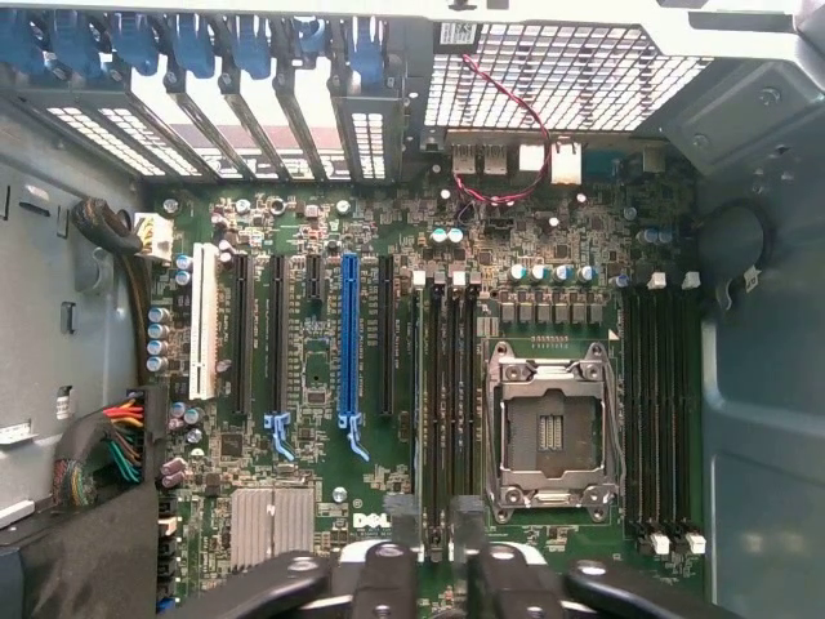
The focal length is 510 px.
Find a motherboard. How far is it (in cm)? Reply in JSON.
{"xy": [414, 347], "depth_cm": 29.5}
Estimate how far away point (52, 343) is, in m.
0.22
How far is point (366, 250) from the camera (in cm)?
29.9
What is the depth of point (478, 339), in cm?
29.9
